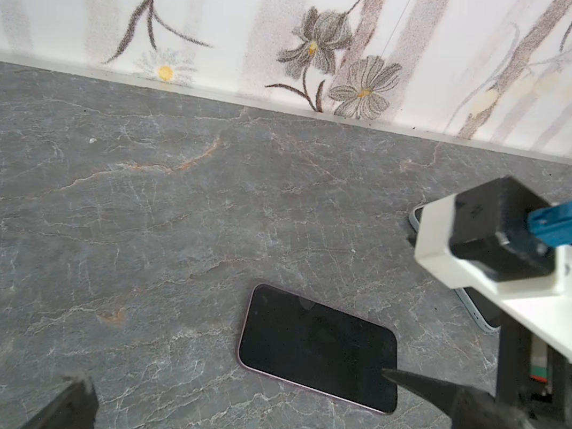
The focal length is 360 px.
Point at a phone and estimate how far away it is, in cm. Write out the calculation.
Location: (319, 349)
Edges: (310, 389), (337, 309)
Apparent size = √((337 − 310)² + (389 − 309)²) = 84 px
True size ≈ 7.1 cm
Distance = focal length × true size ÷ apparent size = 360 × 7.1 ÷ 84 = 30.4 cm
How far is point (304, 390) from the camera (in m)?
0.30
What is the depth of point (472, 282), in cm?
15.6
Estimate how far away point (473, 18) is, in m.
0.47
